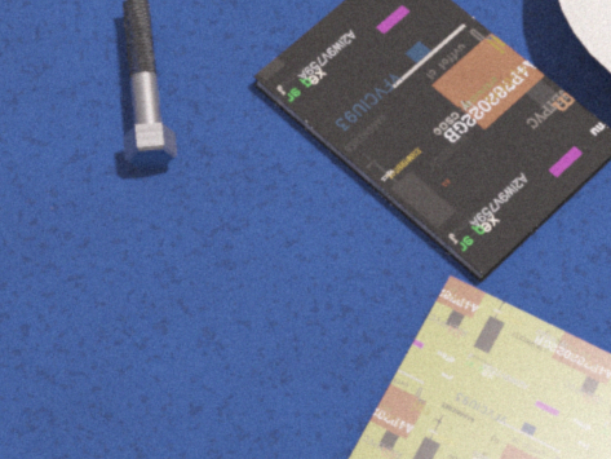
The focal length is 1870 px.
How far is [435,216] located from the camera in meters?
1.021

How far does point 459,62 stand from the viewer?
106.8cm

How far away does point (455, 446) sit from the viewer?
961 mm

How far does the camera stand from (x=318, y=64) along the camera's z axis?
1063 millimetres

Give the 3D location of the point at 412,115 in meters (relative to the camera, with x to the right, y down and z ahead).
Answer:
(0.060, -0.064, 1.050)

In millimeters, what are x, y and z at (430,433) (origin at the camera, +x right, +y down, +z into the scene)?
(64, 105, 963)

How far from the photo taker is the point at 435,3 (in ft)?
3.562

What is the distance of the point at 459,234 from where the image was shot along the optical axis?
101.7 cm

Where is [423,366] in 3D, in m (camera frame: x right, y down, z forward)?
(0.061, 0.072, 0.980)

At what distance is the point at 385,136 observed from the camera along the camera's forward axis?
104.3 centimetres

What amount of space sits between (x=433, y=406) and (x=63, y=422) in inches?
7.53

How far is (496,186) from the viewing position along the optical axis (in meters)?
1.031

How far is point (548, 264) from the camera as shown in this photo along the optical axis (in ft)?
3.352
